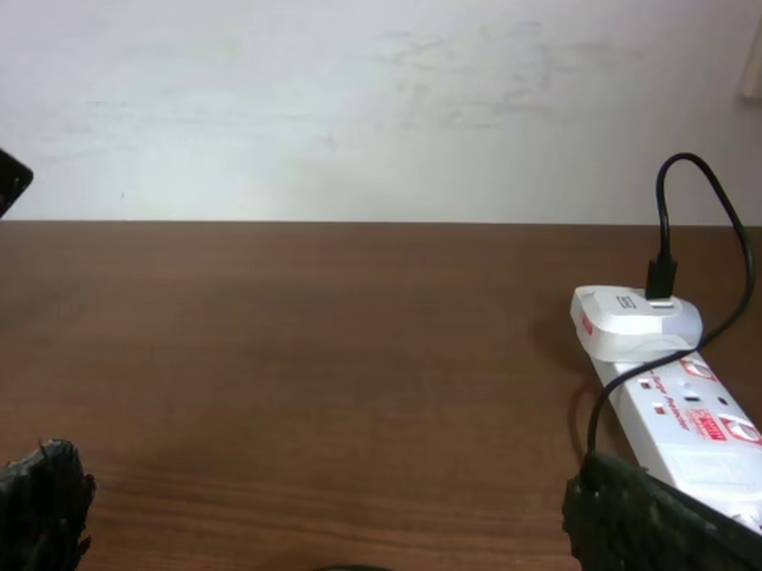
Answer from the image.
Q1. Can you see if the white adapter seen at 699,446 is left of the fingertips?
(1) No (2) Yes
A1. (1) No

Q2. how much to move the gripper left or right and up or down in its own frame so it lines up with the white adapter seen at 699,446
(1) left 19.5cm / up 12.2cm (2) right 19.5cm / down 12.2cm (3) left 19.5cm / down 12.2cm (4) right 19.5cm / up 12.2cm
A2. (2) right 19.5cm / down 12.2cm

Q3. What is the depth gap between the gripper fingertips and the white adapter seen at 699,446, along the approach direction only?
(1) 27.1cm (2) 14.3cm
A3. (2) 14.3cm

